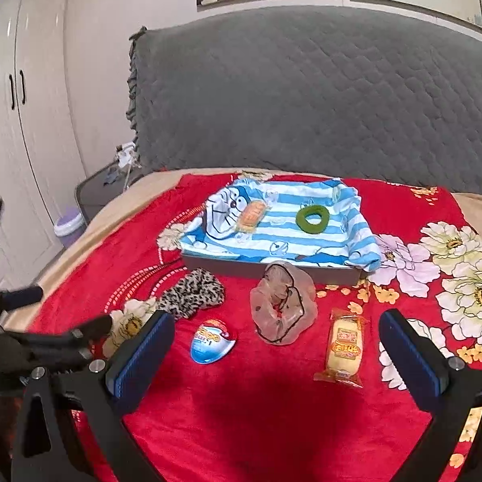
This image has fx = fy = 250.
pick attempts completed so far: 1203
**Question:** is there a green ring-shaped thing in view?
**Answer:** yes, there is

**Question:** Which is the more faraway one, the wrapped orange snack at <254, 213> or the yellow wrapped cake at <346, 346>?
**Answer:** the wrapped orange snack

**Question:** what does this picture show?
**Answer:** it shows scrunchies, snacks and a cloth-lined box on a bed, seen from a camera with gripper jaws at the edges.

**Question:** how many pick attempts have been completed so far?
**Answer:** 1203 pick attempts

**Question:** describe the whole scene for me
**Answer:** a bed with a red floral cover has a few small items spread out on it, including scrunchies and wrapped snacks. behind them is a shallow box lined with blue and white striped cloth, holding a green ring and an orange wrapped snack. a grey quilted headboard stands at the back, and dark gripper parts show at the sides.

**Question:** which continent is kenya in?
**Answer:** kenya is in africa.

